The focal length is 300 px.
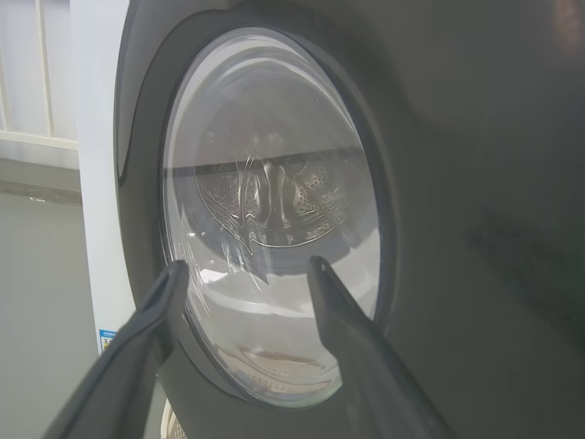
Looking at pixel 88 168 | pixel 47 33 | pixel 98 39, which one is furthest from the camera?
pixel 47 33

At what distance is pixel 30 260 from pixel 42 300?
7.75 inches

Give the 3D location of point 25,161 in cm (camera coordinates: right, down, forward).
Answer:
(-106.2, -22.9, 105.3)

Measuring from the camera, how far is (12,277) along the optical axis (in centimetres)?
71.6

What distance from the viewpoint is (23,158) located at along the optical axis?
3.413 ft

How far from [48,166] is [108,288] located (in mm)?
961

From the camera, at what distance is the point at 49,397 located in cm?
49.8

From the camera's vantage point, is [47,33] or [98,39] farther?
[47,33]

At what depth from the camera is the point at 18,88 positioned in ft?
2.921

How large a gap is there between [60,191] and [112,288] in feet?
2.616

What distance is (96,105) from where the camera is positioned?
344mm

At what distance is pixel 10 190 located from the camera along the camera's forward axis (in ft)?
3.259

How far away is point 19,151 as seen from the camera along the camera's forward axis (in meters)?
1.024

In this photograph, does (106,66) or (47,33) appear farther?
(47,33)

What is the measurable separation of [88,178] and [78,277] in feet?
1.809

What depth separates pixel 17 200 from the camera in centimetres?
103.6

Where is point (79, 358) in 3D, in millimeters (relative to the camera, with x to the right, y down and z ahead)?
(-443, 294, 578)

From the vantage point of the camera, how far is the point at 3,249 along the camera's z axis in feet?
2.617

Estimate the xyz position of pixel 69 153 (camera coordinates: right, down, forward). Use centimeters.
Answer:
(-85.7, -25.5, 105.0)

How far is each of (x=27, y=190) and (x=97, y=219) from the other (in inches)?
35.72

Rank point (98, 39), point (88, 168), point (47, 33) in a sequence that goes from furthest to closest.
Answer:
point (47, 33) > point (88, 168) > point (98, 39)

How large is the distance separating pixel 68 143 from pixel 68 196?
0.639ft
